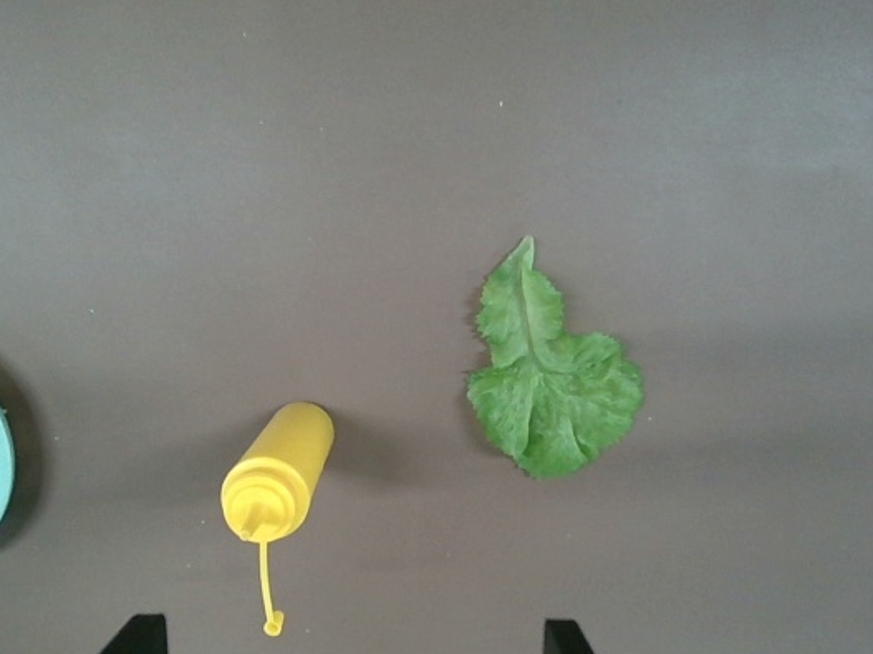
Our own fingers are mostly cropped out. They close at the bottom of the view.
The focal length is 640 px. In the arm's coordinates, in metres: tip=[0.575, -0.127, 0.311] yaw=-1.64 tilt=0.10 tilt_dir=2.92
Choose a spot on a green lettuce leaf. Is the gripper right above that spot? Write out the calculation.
Green lettuce leaf: pixel (555, 398)
Spot straight below the gripper: (390, 388)
Gap right in the picture ≈ 0.120 m
Gap up in the picture ≈ -0.007 m
Picture right, in the arm's axes = (cos(yaw), sin(yaw)) = (cos(-1.64), sin(-1.64)) = (-0.069, -0.998)
Picture up, in the arm's axes = (-sin(yaw), cos(yaw)) = (0.998, -0.069)
Move = gap right × picture right + gap up × picture up = 0.120 × (-0.069, -0.998) + (-0.007) × (0.998, -0.069) = (-0.015, -0.119) m
Goal = tip + move = (0.575, -0.127) + (-0.015, -0.119) = (0.560, -0.246) m
Distance to move = √((-0.015)² + (-0.119)²) = 0.120 m
Lined up (within 0.02 m)? 0.120 ≥ 0.02, so no
